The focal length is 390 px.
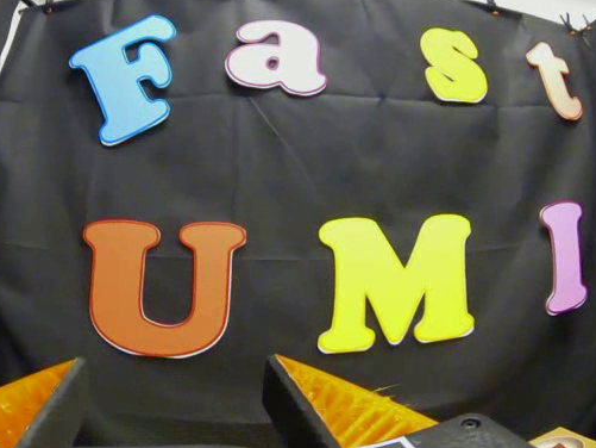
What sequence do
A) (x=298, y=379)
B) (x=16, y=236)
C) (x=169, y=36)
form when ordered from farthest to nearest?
1. (x=169, y=36)
2. (x=16, y=236)
3. (x=298, y=379)

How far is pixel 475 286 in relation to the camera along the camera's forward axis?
742mm

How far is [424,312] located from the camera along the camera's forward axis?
71.4 cm

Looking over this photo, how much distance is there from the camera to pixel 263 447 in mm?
623

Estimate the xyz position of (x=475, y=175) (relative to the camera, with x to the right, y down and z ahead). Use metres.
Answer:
(0.402, -0.108, 0.776)

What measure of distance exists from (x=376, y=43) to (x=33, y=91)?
2.700 feet

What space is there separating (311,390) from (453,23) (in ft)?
3.496

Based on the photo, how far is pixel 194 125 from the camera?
28.33 inches

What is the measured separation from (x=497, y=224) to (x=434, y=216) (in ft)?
0.577

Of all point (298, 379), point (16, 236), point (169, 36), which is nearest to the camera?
point (298, 379)

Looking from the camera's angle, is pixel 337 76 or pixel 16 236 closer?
pixel 16 236

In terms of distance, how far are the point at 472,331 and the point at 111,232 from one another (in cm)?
78.1

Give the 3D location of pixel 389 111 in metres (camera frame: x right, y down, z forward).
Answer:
(0.208, -0.263, 0.771)

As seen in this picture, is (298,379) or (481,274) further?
(481,274)

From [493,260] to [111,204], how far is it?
2.681ft

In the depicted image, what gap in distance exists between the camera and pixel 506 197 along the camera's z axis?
0.786 metres

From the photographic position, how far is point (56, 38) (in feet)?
2.325

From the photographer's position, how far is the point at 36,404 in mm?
88

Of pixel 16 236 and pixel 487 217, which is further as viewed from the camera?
pixel 487 217

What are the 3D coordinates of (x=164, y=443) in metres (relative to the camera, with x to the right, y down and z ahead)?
(-0.219, 0.496, 0.595)

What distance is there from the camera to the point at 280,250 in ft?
2.293

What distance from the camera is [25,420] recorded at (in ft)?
0.253
